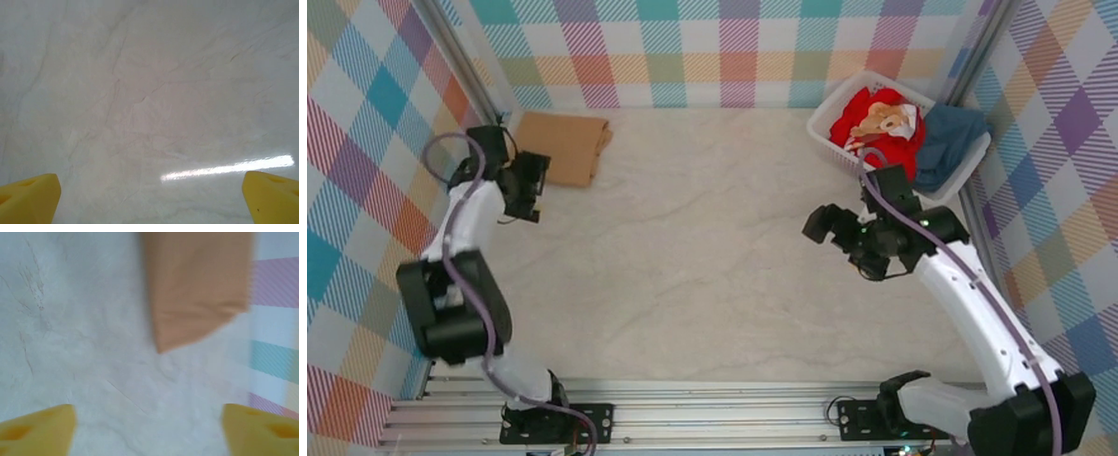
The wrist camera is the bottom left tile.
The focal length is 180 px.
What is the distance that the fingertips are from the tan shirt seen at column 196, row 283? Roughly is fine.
That's about 8 inches.
